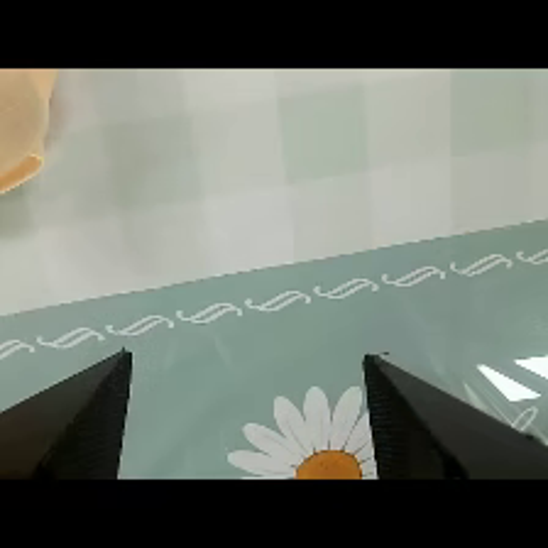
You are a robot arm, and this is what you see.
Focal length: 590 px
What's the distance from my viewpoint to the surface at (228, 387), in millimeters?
311mm
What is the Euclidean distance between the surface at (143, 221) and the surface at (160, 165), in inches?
1.1in
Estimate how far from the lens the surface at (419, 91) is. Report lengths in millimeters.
267mm
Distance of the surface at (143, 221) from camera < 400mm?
yes
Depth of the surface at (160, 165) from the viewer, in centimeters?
26.7cm
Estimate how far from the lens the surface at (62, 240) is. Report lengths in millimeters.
275mm
